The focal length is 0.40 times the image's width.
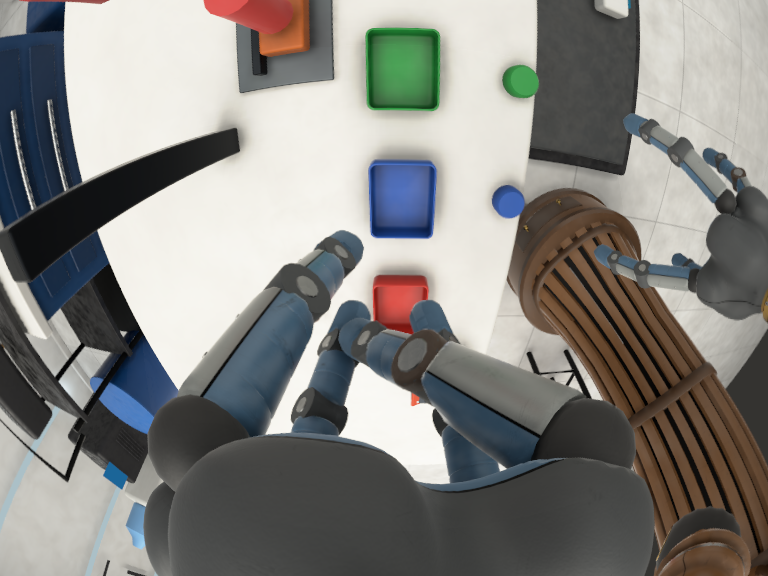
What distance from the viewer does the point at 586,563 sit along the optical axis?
0.024 m

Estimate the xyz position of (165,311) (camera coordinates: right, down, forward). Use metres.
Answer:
(-0.502, 0.054, 0.590)

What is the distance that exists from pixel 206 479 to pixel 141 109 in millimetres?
595

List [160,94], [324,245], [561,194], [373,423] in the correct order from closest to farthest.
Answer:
[324,245] < [160,94] < [373,423] < [561,194]

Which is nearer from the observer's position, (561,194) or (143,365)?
(561,194)

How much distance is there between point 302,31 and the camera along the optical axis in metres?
0.277

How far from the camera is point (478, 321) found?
22.35 inches

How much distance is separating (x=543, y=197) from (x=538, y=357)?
1020mm

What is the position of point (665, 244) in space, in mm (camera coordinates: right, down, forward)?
(1565, -242, 1210)

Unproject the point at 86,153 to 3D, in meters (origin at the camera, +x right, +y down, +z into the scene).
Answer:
(-0.597, -0.270, 0.373)

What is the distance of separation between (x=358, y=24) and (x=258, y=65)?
141mm

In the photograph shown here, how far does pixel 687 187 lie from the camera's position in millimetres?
1012

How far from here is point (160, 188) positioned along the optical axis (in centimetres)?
24.1

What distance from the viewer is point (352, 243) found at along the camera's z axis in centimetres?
15.4

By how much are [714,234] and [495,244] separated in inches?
13.55

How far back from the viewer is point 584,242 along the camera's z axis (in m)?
0.923

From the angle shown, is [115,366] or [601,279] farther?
[115,366]

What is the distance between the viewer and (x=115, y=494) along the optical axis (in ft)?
7.233

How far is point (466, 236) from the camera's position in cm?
47.2

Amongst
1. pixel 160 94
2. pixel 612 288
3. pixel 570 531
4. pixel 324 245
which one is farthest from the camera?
pixel 612 288

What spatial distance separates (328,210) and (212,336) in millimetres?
415

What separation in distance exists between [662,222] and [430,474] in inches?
112.95

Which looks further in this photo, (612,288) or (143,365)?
(143,365)
